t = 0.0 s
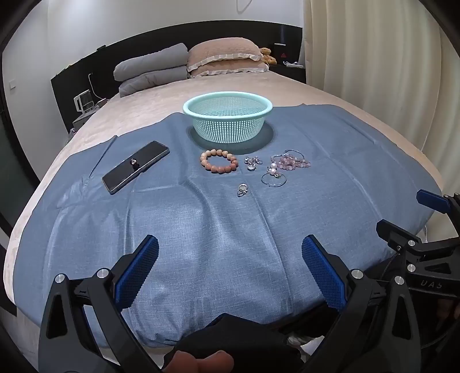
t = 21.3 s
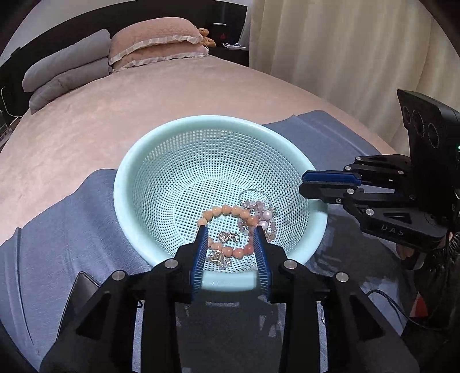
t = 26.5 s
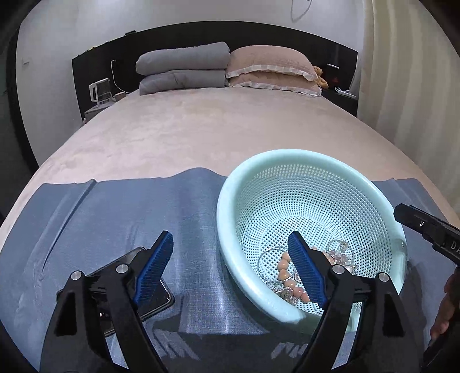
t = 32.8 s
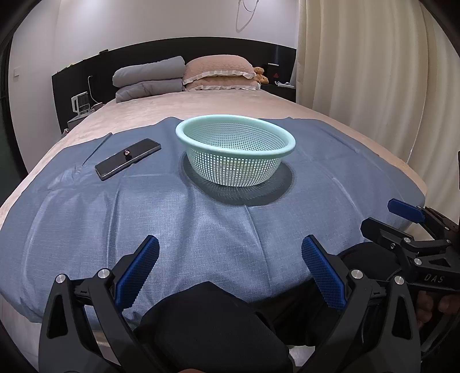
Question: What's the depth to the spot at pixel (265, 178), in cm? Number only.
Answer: 28.2

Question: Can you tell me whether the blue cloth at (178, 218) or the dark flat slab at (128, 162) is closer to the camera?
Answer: blue cloth

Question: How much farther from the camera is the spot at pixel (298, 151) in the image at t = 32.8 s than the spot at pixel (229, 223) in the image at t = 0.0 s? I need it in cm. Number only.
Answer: 17.2

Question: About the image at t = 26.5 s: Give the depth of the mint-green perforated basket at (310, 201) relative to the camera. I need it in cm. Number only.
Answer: 22.8

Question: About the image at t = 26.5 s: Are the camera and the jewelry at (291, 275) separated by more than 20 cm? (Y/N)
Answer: N

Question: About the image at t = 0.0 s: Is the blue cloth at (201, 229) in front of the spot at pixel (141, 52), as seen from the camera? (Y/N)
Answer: Y

